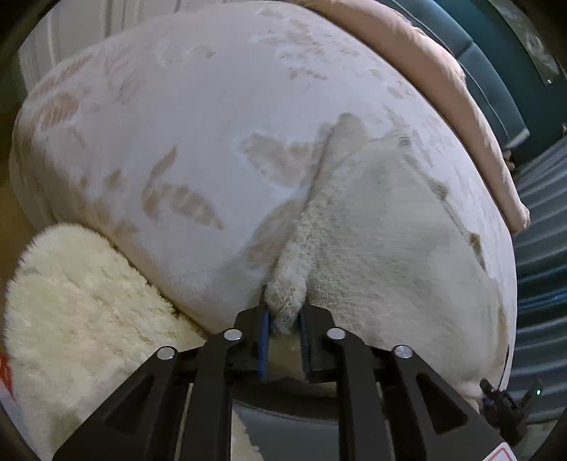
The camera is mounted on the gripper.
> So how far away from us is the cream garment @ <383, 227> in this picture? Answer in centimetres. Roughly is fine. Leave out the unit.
16
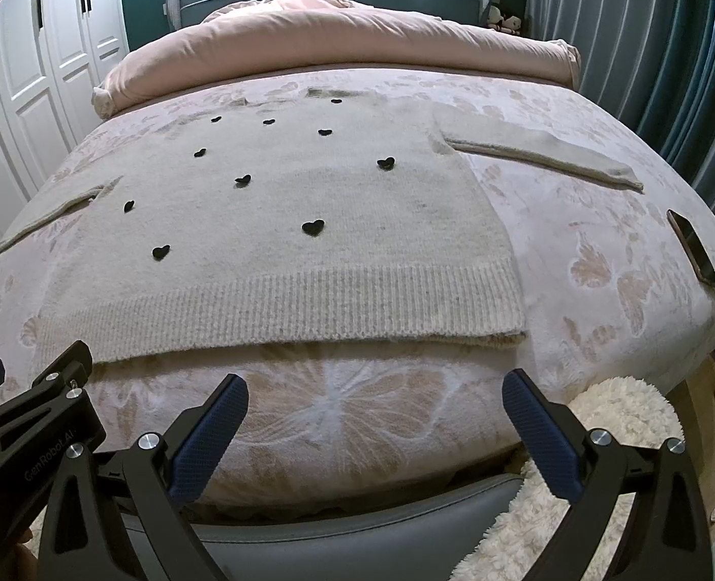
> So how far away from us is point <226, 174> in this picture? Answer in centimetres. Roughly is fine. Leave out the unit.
34
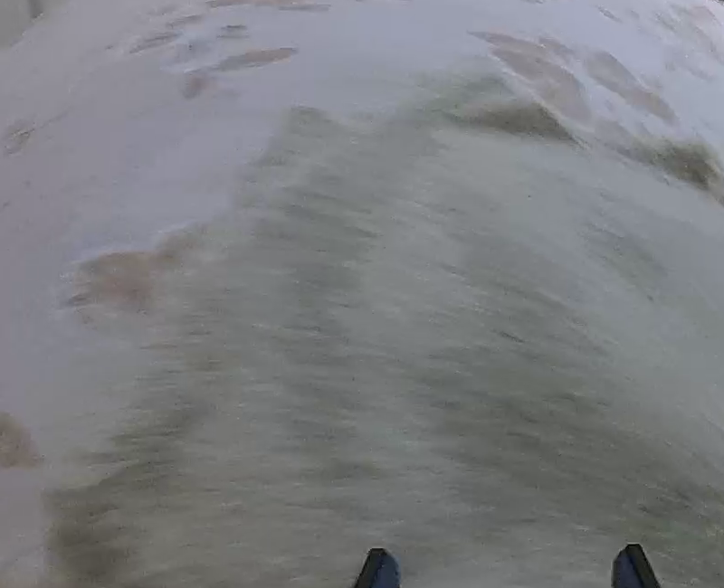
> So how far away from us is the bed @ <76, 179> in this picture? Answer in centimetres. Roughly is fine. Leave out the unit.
24
